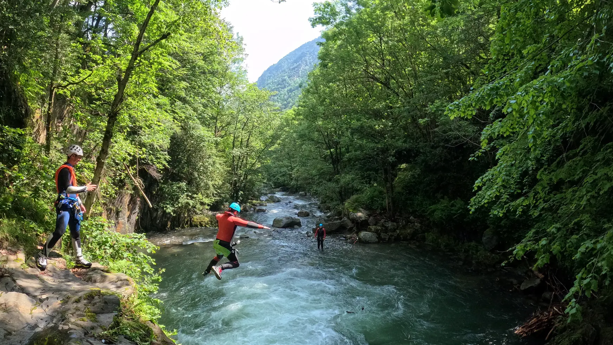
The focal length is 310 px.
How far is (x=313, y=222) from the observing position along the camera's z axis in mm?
23104

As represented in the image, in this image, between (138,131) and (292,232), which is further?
(292,232)

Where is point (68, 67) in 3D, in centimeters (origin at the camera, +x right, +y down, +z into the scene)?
(-546, -241, 713)

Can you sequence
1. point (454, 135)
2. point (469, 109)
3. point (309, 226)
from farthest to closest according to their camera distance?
point (309, 226) > point (454, 135) > point (469, 109)

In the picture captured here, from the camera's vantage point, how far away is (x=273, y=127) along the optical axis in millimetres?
31245

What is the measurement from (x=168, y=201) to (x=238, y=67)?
1573 cm

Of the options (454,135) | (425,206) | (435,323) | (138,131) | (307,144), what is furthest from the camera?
(307,144)

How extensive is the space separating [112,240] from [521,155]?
861cm

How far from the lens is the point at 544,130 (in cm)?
521

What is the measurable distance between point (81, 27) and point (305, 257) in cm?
1336

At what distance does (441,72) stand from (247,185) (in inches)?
800

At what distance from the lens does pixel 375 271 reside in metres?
12.9

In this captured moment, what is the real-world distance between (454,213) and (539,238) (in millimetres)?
7810

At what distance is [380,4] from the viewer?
56.9 feet

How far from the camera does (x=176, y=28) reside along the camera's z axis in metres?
6.76

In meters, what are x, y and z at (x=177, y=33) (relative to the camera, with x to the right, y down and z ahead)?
(-2.92, -3.15, 7.07)

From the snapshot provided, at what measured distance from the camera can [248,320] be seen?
28.8 feet

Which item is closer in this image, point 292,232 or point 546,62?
point 546,62

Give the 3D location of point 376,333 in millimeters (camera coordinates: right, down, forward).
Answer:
(1843, 4229, 8258)

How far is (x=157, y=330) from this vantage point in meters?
4.61

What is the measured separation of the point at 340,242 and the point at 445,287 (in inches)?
275

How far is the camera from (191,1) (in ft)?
22.5
